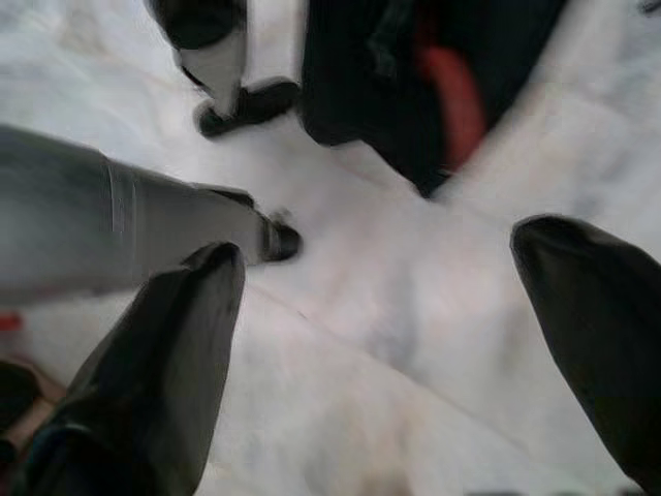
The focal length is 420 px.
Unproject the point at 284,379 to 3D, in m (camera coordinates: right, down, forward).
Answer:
(-0.077, 0.232, 0.705)

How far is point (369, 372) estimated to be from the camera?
0.716 meters

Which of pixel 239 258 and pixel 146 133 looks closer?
pixel 239 258

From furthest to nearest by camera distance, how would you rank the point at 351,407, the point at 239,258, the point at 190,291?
the point at 351,407 > the point at 239,258 > the point at 190,291

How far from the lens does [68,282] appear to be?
195 millimetres

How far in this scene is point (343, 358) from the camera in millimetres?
697

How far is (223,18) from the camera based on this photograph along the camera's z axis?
40.2 cm

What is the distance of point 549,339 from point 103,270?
19.8 cm

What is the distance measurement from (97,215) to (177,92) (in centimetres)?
61.3

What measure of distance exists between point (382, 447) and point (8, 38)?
1.028 metres

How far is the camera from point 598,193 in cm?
72.7

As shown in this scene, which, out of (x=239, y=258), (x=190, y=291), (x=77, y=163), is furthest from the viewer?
(x=77, y=163)

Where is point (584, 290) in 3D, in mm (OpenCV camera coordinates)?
(46, 9, 75)

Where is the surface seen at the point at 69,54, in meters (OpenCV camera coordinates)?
(-0.484, -0.353, 0.766)

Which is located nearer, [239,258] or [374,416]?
[239,258]

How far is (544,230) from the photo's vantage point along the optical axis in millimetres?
90

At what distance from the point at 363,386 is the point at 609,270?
0.675 metres

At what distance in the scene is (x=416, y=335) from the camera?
729 millimetres

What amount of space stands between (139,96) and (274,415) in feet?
1.992

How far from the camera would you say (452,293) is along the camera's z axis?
0.720 meters

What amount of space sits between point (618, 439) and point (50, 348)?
991mm

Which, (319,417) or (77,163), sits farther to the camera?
(319,417)

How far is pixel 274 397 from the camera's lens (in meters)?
0.704
